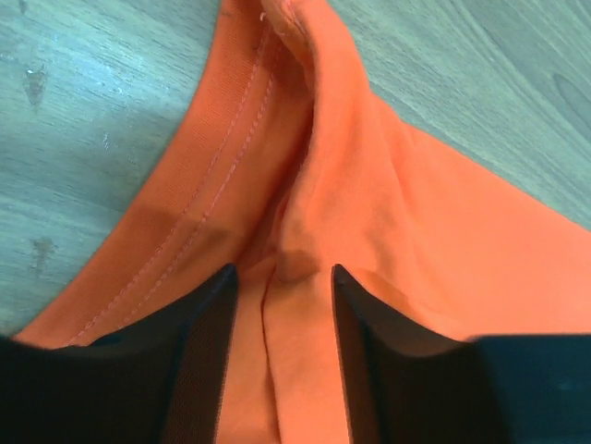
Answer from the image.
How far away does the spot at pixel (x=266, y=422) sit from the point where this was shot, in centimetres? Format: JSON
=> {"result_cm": 19}
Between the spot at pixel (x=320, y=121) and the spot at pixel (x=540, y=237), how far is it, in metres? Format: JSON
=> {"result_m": 0.20}
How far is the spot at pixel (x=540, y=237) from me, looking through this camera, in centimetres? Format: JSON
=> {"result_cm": 25}
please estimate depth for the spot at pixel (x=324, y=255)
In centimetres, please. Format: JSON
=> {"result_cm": 16}
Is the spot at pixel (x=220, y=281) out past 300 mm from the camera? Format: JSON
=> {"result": false}
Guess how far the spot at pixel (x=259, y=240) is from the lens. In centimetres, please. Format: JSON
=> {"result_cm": 16}
